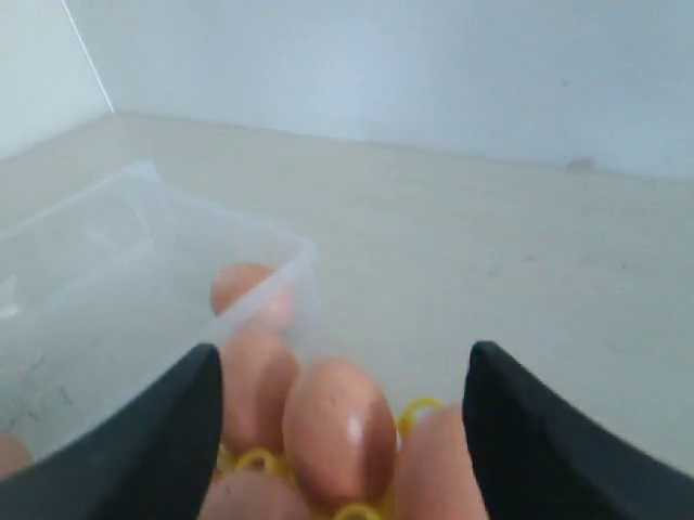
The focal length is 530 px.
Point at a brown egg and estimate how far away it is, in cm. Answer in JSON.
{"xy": [338, 425], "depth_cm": 19.1}
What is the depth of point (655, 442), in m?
0.229
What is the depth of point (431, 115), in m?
0.487
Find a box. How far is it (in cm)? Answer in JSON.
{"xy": [106, 275], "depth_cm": 44.2}
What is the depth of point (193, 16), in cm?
63.6
